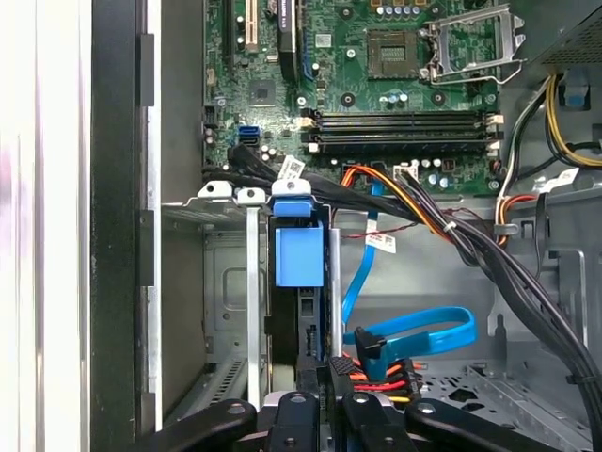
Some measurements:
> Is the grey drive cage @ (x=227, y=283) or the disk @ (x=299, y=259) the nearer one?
the disk
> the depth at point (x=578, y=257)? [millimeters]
approximately 219 mm
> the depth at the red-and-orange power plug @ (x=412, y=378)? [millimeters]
approximately 177 mm
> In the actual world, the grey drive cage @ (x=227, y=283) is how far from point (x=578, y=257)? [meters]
approximately 0.251 m
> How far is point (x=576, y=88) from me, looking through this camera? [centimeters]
approximately 31.4 cm
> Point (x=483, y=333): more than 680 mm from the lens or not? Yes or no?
no
